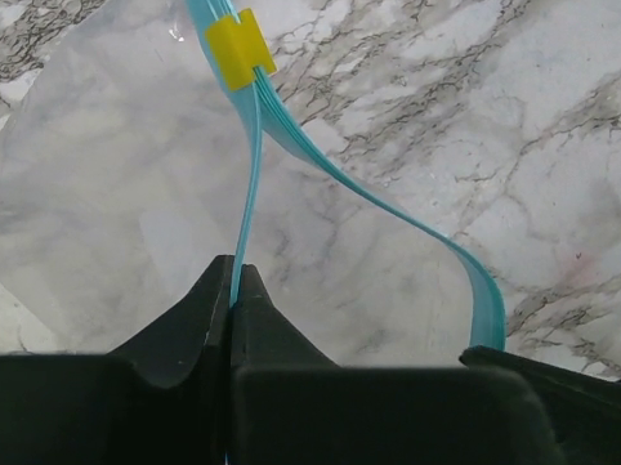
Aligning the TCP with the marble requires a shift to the right.
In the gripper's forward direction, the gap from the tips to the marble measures 22.4cm.
